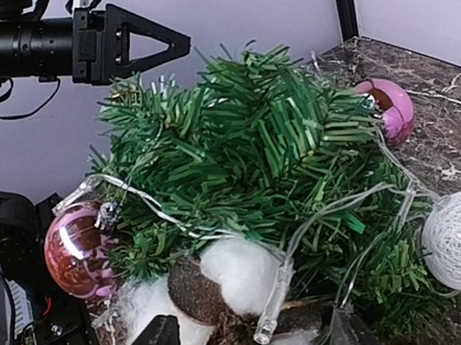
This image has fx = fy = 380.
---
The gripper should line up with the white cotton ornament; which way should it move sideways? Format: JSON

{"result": "left"}

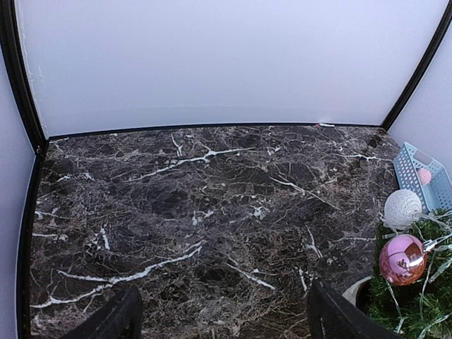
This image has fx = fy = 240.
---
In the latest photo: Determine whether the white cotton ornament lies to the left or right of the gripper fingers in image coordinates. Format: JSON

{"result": "right"}

